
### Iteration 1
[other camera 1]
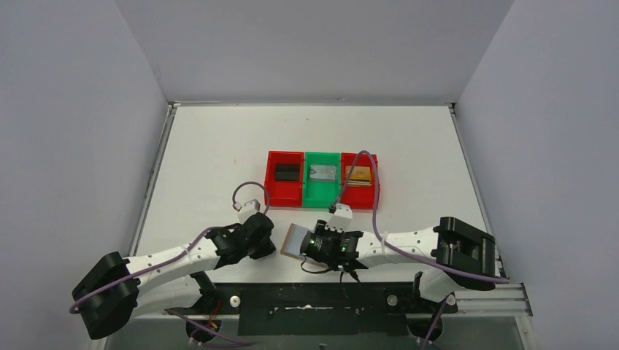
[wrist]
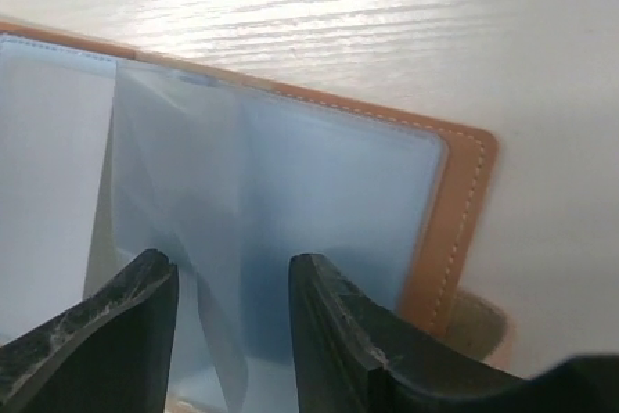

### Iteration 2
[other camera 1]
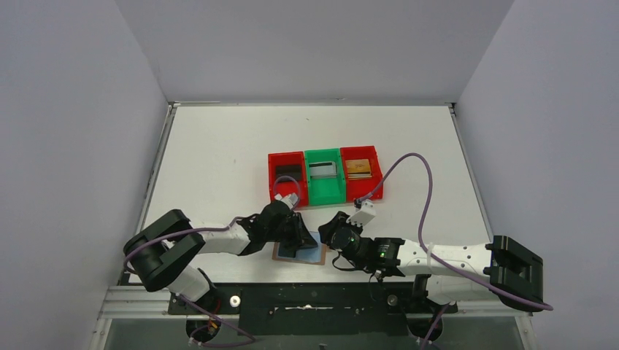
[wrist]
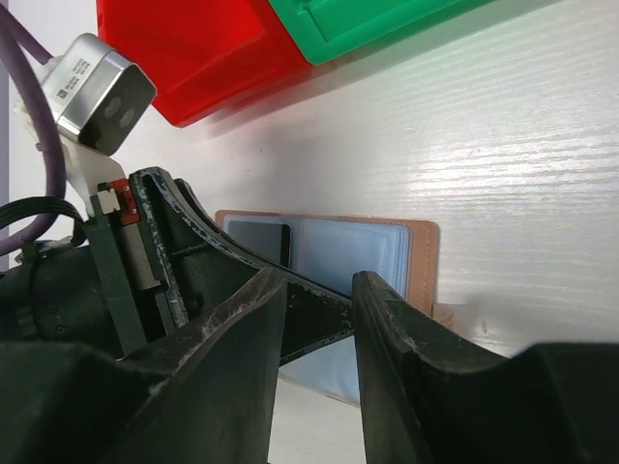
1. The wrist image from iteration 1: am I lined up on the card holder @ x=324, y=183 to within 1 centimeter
No
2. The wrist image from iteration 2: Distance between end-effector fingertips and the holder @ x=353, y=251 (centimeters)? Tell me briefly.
I estimate 8.3 centimeters.
